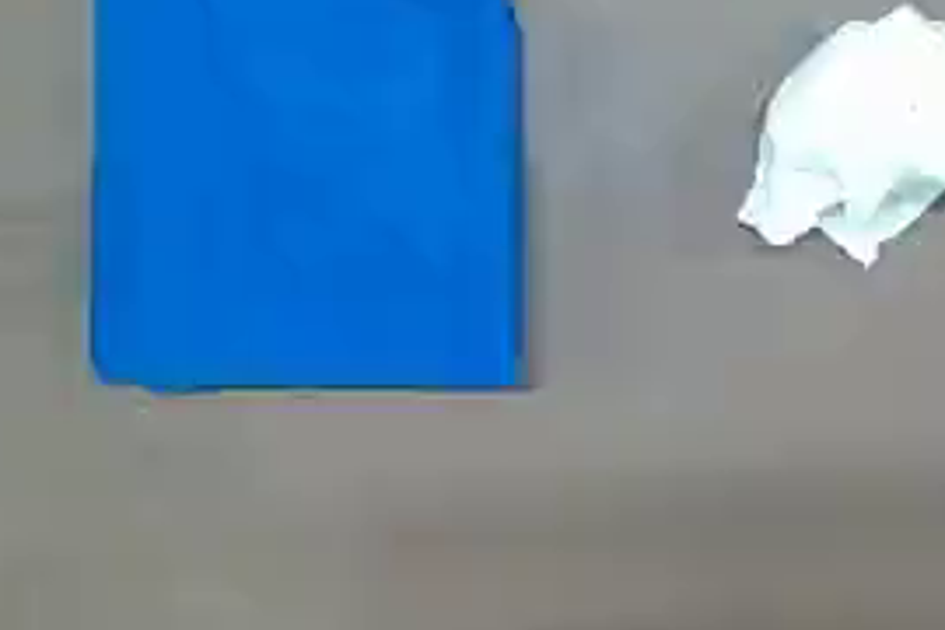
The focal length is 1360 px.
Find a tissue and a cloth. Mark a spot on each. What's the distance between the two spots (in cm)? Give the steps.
Tissue: pixel (897, 117), depth ≈ 55.2 cm
Cloth: pixel (306, 113), depth ≈ 56.5 cm
Difference in the image plane ≈ 24.4 cm
Depth difference = 56.5 - 55.2 = 1.3 cm
Total distance = sqrt(difference in the image plane^2 + depth difference^2) = sqrt(24.4^2 + 1.3^2) = 24.4 cm
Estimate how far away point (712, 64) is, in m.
0.59
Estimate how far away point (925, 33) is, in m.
0.56
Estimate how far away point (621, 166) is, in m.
0.59
